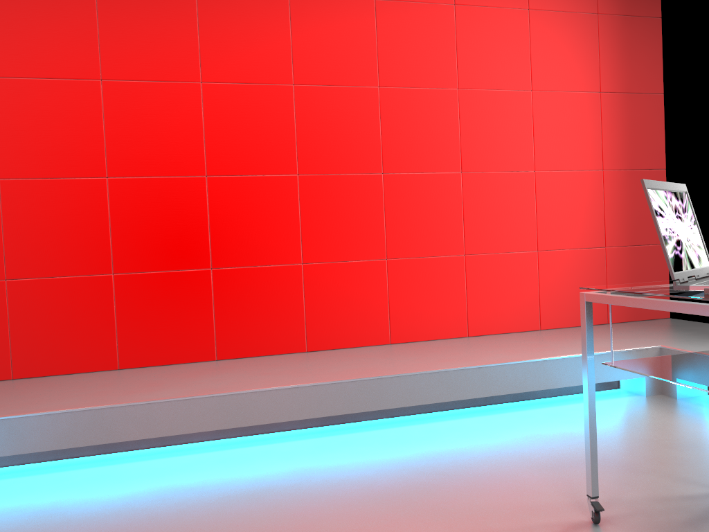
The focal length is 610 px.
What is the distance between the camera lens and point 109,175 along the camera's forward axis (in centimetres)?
317

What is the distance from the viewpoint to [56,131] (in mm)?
3101

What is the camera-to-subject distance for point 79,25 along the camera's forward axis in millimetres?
3121

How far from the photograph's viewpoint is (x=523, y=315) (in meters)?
3.84

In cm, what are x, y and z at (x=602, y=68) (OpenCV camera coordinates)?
(160, -127, 396)

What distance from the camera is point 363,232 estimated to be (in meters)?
3.55

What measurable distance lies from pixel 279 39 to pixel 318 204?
3.05ft

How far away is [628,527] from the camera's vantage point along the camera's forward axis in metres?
1.76

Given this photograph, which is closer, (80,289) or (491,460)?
(491,460)

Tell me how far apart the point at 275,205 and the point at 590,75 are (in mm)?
2202

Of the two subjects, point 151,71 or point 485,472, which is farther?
point 151,71

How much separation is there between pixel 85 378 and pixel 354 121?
1.98 metres

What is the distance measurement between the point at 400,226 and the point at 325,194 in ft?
1.58

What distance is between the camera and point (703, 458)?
2.26 m

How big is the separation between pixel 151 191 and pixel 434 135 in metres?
1.65

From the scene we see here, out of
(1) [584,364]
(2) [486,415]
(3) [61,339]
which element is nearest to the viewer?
(1) [584,364]

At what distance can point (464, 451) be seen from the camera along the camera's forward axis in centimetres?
245

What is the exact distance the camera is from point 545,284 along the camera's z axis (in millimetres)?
3875

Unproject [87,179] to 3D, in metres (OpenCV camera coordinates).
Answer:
(-1.37, -0.44, 3.15)

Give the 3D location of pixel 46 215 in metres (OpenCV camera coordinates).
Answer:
(-1.56, -0.26, 3.10)

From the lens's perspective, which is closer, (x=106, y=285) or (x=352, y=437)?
(x=352, y=437)

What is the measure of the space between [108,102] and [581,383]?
2.78 m

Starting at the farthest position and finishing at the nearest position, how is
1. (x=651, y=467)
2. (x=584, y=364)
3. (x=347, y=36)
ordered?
(x=347, y=36) → (x=651, y=467) → (x=584, y=364)
